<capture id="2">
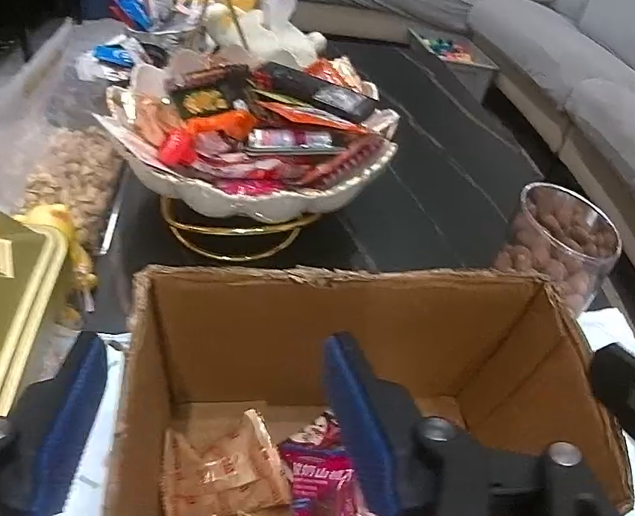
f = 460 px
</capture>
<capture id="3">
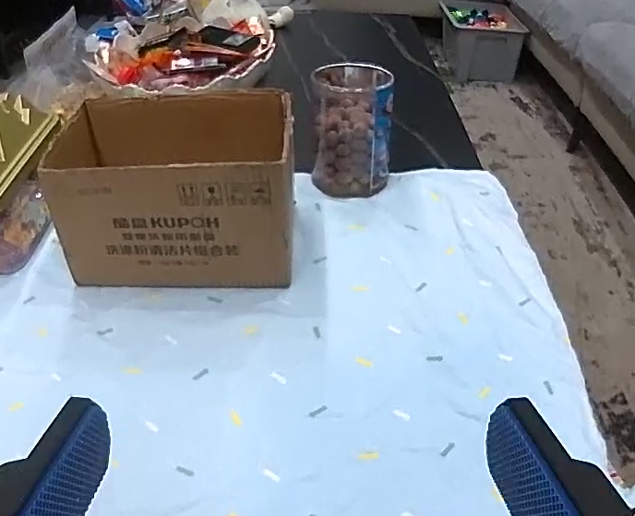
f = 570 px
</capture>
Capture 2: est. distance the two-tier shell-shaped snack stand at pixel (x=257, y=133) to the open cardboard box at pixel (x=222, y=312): 18.8 cm
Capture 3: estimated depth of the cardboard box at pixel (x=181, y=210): 50.0 cm
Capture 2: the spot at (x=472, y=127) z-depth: 70.2 cm
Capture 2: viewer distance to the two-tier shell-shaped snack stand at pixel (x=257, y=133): 36.8 cm
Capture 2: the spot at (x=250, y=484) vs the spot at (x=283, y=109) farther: the spot at (x=283, y=109)
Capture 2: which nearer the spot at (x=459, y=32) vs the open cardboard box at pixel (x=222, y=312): the open cardboard box at pixel (x=222, y=312)
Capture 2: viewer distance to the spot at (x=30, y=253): 24.7 cm
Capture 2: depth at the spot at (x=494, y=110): 168.0 cm
